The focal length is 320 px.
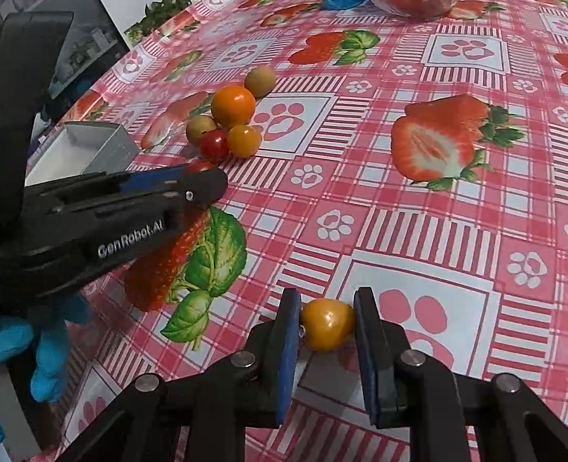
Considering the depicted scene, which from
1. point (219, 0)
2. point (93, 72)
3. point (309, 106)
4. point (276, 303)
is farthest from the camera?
point (93, 72)

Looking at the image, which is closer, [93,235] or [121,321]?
[93,235]

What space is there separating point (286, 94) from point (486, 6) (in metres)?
0.28

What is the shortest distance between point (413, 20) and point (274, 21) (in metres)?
0.20

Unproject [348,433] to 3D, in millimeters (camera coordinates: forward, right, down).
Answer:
(104, 22, 80)

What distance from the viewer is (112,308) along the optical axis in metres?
0.19

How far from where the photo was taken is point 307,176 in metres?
0.19

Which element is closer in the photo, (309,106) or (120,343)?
(120,343)

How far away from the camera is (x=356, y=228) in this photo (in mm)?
154

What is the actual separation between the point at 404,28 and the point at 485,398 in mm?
332

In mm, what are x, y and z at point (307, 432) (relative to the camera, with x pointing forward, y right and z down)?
(110, 7, 81)

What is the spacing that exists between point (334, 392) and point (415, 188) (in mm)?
107

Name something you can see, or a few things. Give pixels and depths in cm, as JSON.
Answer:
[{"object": "yellow cherry tomato", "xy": [327, 330], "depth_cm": 10.9}]

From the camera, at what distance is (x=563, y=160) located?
0.12 metres

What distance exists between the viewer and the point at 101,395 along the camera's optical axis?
0.501 feet

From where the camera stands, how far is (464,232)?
0.13 metres

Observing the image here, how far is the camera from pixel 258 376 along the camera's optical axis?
7.6 cm

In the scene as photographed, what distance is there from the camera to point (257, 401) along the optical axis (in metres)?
0.07
